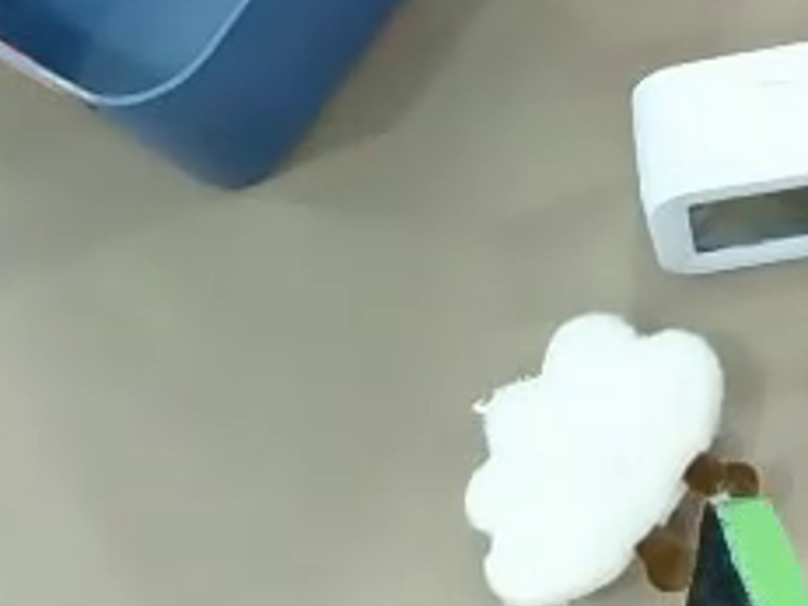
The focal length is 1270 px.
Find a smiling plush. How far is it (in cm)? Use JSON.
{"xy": [596, 436], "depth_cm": 39.9}
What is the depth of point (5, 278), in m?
0.552
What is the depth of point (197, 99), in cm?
45.3
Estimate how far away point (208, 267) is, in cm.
51.8
